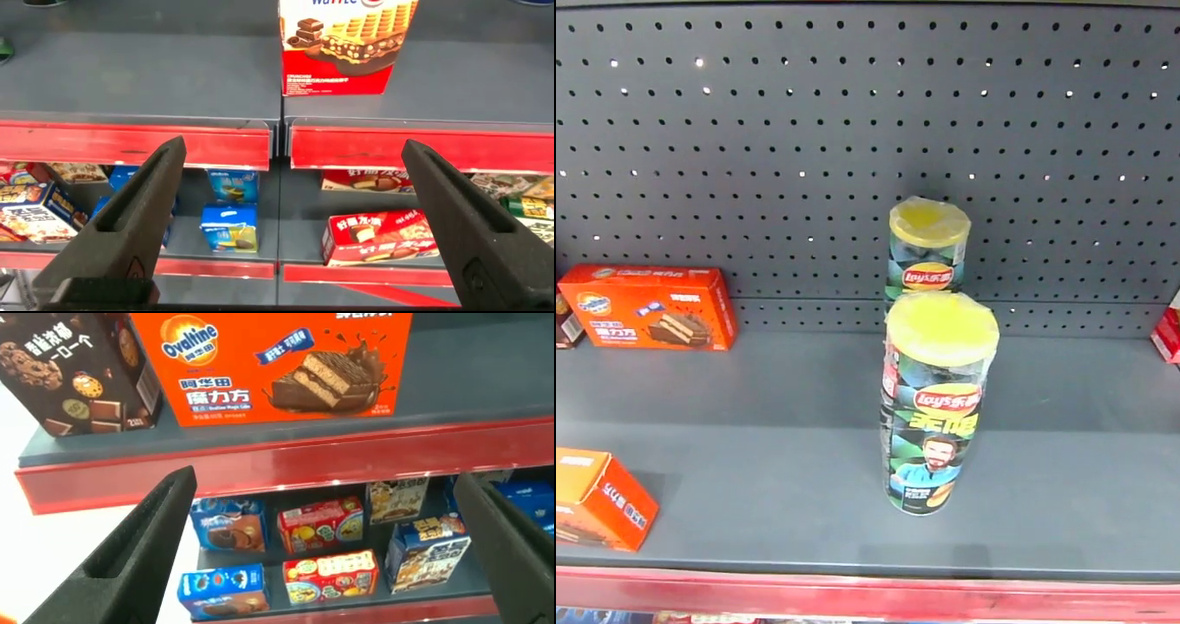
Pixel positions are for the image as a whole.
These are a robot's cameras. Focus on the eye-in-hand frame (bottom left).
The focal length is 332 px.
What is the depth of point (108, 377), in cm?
22.4
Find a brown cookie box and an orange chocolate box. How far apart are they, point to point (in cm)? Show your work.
Brown cookie box: pixel (70, 369), depth ≈ 21.7 cm
Orange chocolate box: pixel (278, 364), depth ≈ 21.6 cm
Offset in the image plane ≈ 13.8 cm
Depth offset = 21.7 - 21.6 = 0.1 cm
Total distance = √(offset in the image plane² + depth offset²) = √(13.8² + 0.1²) = 13.8 cm
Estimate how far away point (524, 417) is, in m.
0.239
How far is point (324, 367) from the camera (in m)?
0.217
